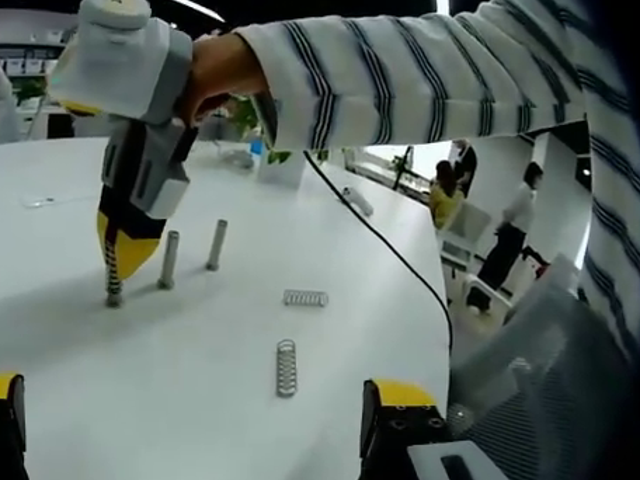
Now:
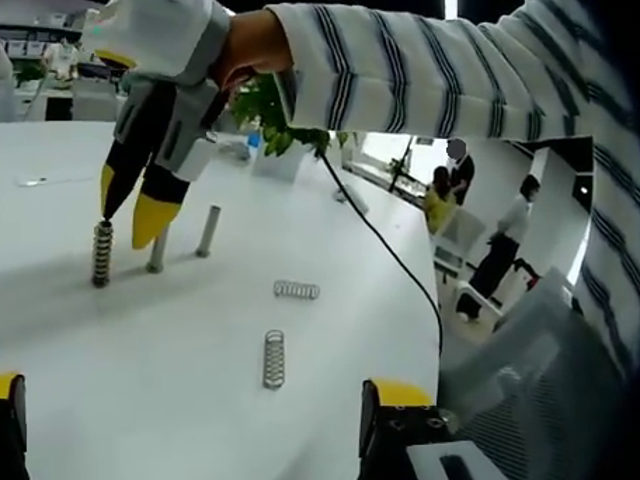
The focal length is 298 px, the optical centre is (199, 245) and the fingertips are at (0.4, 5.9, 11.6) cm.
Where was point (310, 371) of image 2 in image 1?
[322, 378]
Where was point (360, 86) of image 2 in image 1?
[343, 106]
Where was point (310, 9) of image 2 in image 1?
[282, 28]
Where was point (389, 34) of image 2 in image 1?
[368, 45]
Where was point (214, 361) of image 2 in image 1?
[227, 373]
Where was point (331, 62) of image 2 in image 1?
[311, 84]
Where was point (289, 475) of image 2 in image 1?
[295, 479]
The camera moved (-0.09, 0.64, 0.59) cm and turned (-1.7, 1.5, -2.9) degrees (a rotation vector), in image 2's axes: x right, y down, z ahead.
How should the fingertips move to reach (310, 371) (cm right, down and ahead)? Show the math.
Match in image 1: (322, 378)
Lens distortion: too large to triangulate
Estimated depth ≈ 21.5 cm
Right of the camera ≈ 9.0 cm
Down from the camera ≈ 10.2 cm
Offset = (right, down, depth) - fingertips = (9.0, 10.2, 21.5) - (0.4, 5.9, 11.6) = (8.6, 4.3, 9.9) cm
Between the fingers? no
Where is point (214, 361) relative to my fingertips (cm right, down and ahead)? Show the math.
Match in image 1: (227, 373)
Lens distortion: small
Without the rotation = (227, 373) rotated by (1.7, -1.5, 2.9) degrees = (213, 363)
Shift in y = 363 - 361 = 2 px, too small to triangulate
Estimated depth ≈ 20.6 cm
Right of the camera ≈ 1.0 cm
Down from the camera ≈ 8.5 cm
Offset = (right, down, depth) - fingertips = (1.0, 8.5, 20.6) - (0.4, 5.9, 11.6) = (0.6, 2.6, 9.0) cm
Between the fingers? no
